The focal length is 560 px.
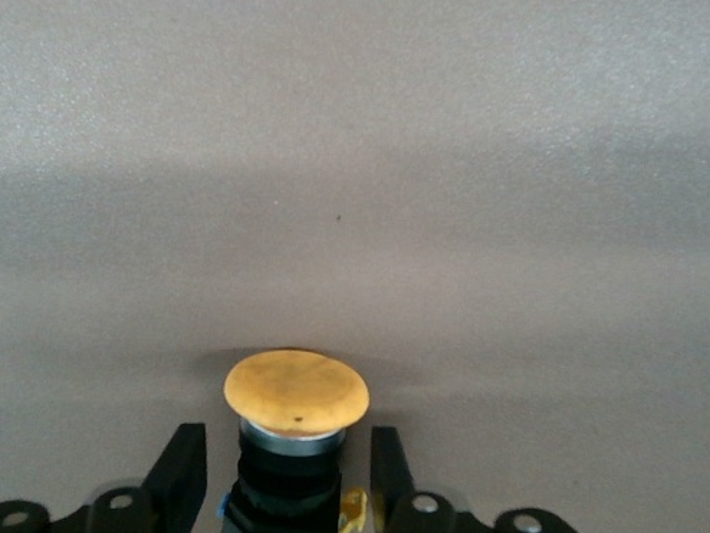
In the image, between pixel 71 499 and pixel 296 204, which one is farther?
pixel 71 499

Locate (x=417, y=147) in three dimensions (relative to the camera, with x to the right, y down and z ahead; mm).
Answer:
(17, -33, 155)

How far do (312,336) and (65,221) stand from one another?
0.265ft

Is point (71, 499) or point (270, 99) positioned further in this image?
point (71, 499)

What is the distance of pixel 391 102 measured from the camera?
0.152 metres

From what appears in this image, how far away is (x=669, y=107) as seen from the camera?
0.152 meters

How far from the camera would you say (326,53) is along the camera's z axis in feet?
0.492

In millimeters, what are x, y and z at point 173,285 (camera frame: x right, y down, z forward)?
(-54, 6, 163)

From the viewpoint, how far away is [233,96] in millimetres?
152

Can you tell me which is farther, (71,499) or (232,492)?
(71,499)

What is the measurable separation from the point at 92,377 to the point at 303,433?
77 millimetres

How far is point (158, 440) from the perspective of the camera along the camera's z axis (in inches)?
6.82

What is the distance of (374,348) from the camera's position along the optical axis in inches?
6.54

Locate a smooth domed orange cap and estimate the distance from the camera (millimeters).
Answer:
(296,391), 146 millimeters

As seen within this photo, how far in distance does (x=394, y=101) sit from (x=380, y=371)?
78 millimetres

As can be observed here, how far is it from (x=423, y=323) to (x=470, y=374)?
2.1 cm

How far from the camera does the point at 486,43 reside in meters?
0.149

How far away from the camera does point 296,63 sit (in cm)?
15.0
